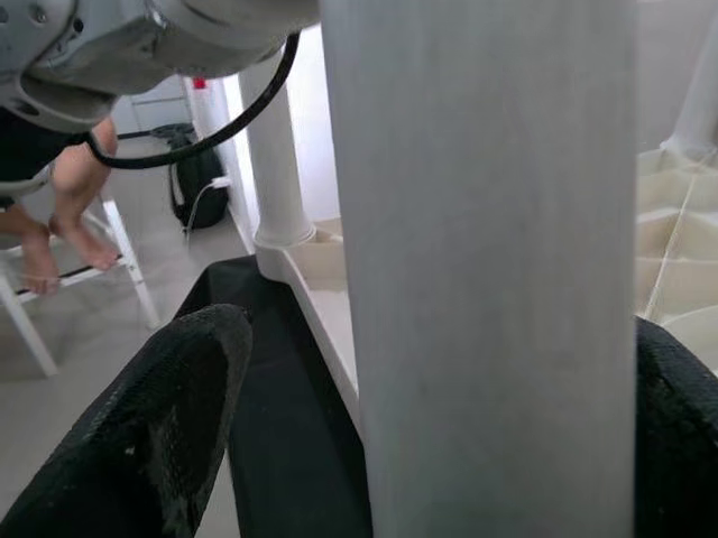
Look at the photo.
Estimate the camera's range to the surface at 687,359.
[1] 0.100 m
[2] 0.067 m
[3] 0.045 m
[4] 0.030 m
[2] 0.067 m

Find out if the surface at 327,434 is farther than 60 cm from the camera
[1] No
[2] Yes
[1] No

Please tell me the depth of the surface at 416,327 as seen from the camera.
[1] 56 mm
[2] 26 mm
[1] 56 mm

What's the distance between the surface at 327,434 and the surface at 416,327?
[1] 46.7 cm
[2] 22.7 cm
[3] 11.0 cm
[2] 22.7 cm

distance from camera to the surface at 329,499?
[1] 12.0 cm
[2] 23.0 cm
[2] 23.0 cm

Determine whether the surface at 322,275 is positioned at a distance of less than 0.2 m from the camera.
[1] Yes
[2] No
[2] No

